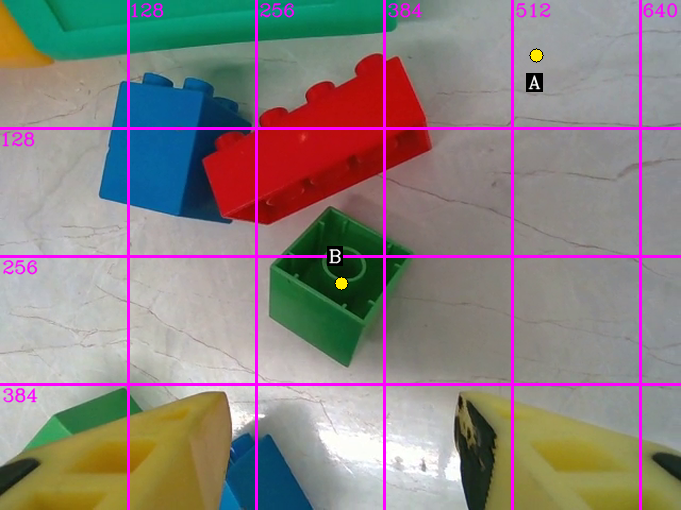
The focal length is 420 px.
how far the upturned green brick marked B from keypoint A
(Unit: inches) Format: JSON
{"estimate_in": 3.6}

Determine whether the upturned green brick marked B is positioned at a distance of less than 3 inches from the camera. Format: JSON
{"estimate": false}

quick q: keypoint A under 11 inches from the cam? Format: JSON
{"estimate": true}

